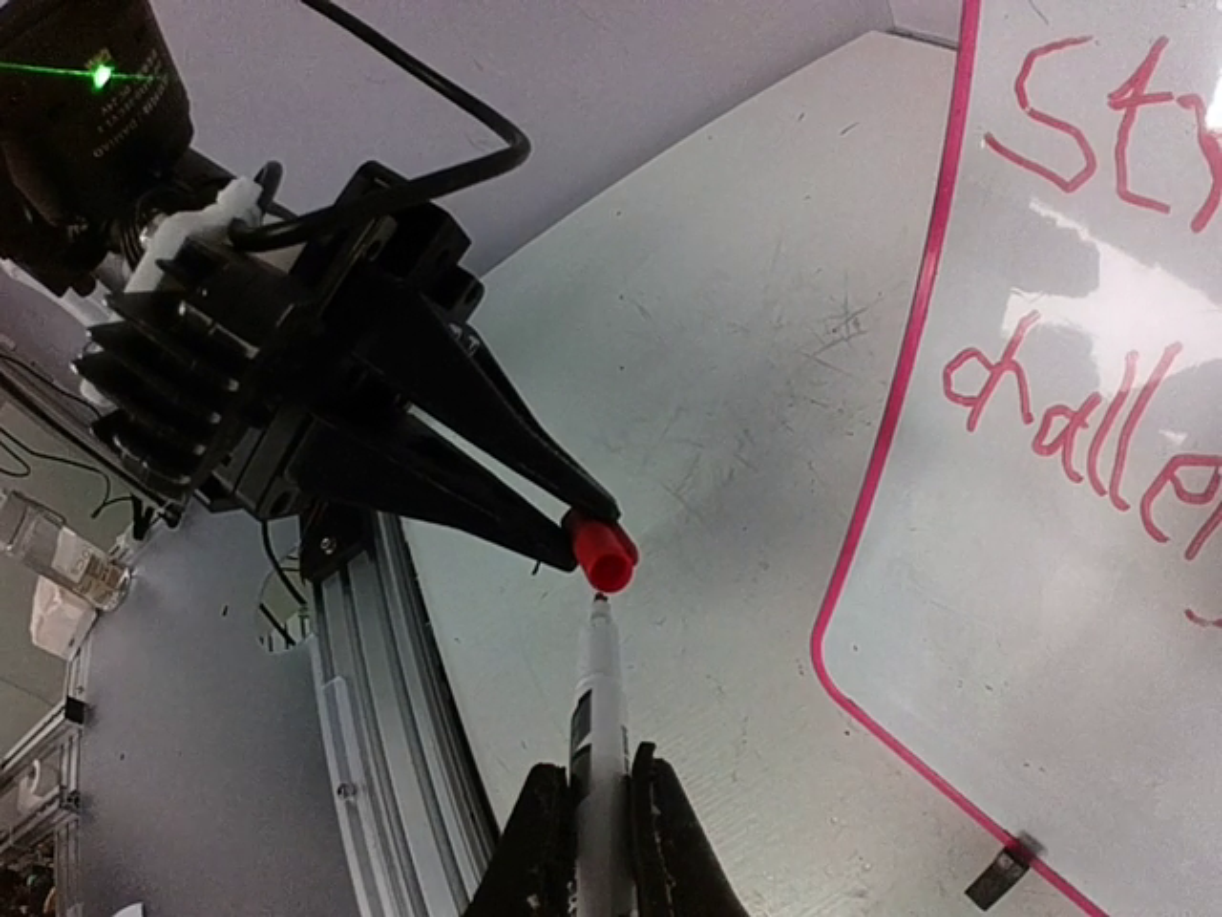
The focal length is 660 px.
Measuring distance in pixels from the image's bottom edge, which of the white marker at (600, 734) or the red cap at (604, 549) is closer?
The white marker

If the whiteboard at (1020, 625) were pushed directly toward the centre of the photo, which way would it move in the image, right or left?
Left

